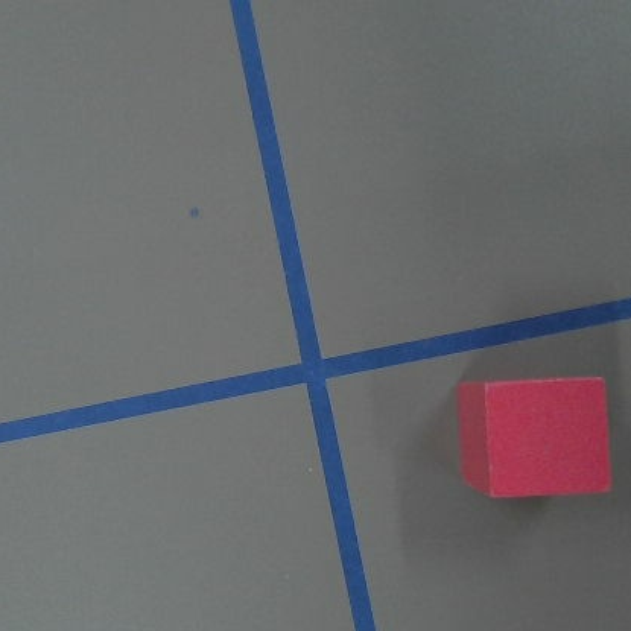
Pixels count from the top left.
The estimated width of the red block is 6 cm.
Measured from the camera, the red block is 30 cm away.
